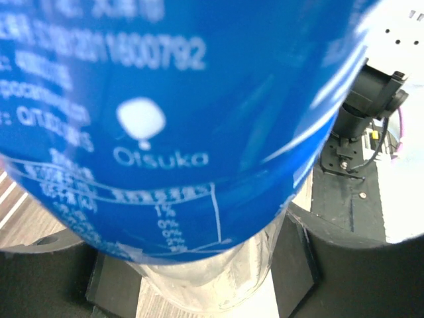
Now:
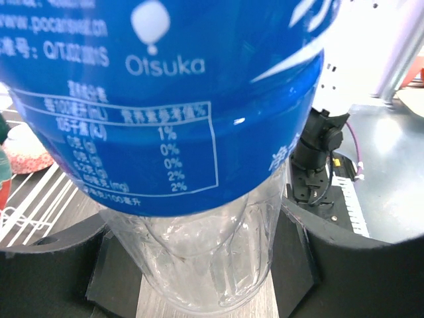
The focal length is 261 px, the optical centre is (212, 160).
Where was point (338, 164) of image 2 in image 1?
[376, 137]
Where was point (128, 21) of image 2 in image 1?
moved
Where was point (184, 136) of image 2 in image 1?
moved
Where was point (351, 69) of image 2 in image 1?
out of view
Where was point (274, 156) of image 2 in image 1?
moved
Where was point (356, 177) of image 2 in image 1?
[394, 154]
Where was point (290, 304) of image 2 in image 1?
on the gripper
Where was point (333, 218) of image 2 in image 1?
[362, 195]
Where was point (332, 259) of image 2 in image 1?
on the gripper
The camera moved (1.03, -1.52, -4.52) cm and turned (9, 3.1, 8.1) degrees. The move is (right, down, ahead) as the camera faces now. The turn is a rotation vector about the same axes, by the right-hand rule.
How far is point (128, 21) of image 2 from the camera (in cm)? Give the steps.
Match in image 1: it moved, so can't triangulate
Estimated depth ≈ 4.1 cm
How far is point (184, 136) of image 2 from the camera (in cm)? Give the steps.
Match in image 1: it moved, so can't triangulate
Estimated depth ≈ 5.0 cm
